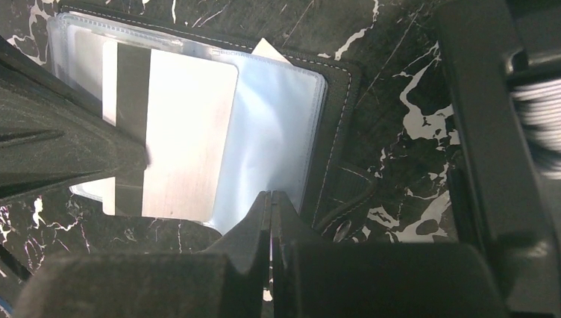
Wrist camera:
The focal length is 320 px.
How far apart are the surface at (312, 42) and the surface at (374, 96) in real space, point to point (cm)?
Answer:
About 3.3 cm.
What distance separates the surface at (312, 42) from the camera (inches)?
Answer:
About 5.0 in.
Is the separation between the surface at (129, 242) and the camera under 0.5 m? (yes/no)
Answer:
Yes.
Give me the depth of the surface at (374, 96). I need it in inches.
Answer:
About 5.0 in.
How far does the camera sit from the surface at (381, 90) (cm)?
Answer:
About 12.5 cm.
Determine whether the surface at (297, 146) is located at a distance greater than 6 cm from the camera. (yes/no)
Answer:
Yes.
